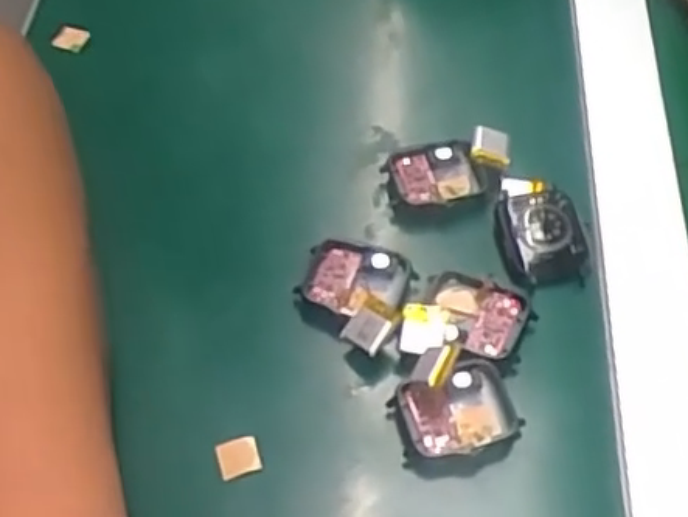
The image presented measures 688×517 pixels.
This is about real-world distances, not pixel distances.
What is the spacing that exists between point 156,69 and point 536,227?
0.746ft

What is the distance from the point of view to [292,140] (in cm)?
45.6

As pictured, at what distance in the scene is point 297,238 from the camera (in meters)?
0.412

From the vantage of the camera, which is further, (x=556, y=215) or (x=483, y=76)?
(x=483, y=76)

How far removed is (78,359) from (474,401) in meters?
0.151

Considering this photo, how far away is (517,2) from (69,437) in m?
0.410

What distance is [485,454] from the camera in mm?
341

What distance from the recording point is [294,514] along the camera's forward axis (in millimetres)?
340

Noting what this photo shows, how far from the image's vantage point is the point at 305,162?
44.6 cm

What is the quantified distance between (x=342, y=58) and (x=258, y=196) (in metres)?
0.103

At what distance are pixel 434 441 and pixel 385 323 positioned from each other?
50mm

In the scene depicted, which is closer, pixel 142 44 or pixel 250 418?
pixel 250 418

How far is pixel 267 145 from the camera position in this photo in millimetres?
458

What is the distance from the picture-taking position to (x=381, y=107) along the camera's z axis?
0.463 meters

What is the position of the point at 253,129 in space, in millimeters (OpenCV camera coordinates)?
(-46, -66, 467)

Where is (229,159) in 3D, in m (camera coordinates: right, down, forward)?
(-0.057, -0.049, 0.455)

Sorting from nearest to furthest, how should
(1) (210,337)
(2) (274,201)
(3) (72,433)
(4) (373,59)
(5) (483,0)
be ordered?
(3) (72,433), (1) (210,337), (2) (274,201), (4) (373,59), (5) (483,0)

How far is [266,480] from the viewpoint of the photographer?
348 mm

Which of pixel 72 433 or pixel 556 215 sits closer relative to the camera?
pixel 72 433

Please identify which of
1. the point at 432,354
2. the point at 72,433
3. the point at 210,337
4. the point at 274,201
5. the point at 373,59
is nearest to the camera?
the point at 72,433

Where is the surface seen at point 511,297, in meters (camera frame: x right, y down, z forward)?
(0.070, 0.016, 0.379)

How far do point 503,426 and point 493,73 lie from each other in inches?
12.47

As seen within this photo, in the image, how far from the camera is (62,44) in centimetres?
50.0
